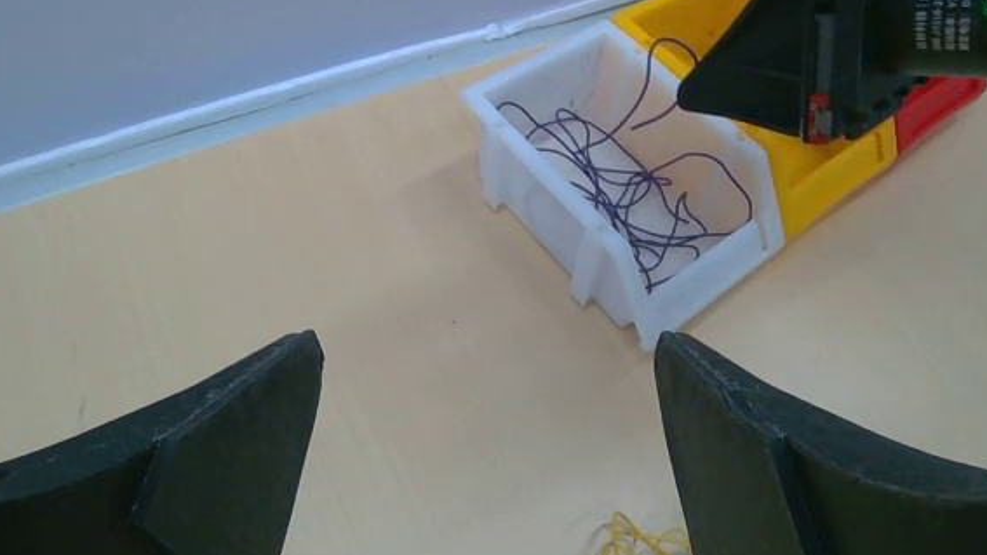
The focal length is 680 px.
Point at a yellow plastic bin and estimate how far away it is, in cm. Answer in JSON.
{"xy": [815, 174], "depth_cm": 42.3}
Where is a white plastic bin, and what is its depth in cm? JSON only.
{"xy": [587, 77], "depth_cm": 45.7}
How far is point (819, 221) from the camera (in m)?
0.467
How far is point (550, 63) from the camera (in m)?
0.425
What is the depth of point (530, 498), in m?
0.359
